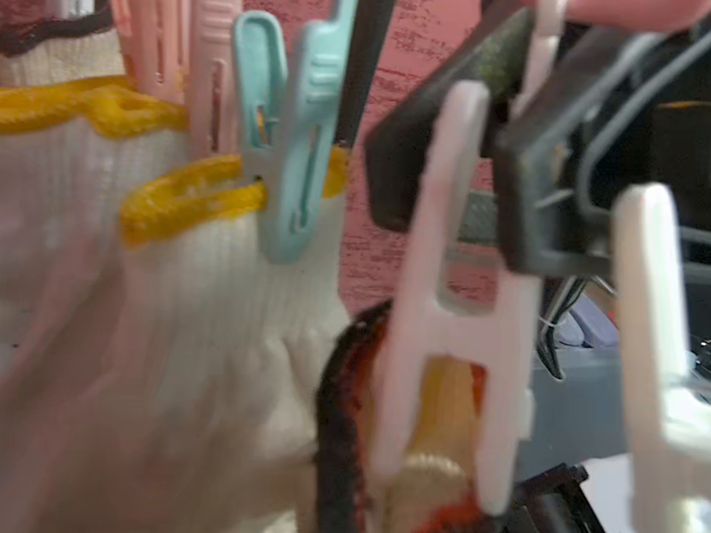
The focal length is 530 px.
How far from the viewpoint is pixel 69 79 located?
0.495 feet

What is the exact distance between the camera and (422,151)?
79 mm

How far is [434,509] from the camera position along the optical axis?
0.272ft

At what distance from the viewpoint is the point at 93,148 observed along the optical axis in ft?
0.446

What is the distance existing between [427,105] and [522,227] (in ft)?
0.084

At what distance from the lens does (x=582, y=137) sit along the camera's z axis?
0.229ft

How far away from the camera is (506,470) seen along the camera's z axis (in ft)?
0.262

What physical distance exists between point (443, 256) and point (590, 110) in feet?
0.091

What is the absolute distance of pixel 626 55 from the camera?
72mm

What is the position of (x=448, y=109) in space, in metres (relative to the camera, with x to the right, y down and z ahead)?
(0.014, -0.022, 0.075)

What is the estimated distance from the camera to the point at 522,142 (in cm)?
6.3

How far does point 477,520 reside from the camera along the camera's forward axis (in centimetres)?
8.1

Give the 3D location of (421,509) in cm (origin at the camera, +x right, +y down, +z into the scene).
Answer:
(1.0, 3.4, 8.3)

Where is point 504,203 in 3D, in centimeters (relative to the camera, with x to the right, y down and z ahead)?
(1.9, -0.8, 6.5)
